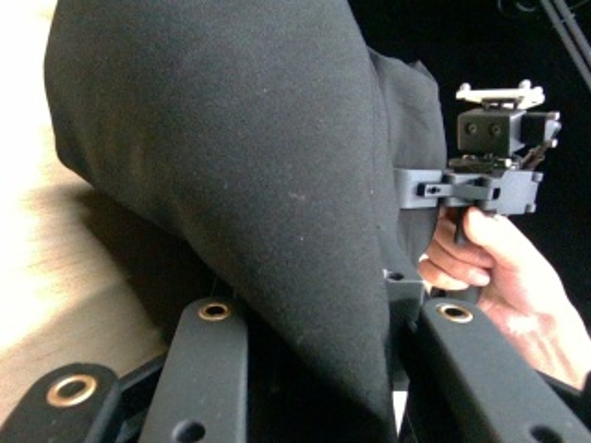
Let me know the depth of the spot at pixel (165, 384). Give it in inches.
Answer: 2.2 inches
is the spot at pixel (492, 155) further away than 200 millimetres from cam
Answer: Yep
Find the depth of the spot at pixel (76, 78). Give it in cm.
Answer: 7.7 centimetres
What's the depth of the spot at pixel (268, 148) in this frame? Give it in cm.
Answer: 6.6 centimetres
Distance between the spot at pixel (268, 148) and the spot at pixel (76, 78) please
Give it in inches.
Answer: 1.7 inches
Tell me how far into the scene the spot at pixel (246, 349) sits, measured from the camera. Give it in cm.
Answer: 6.5 centimetres
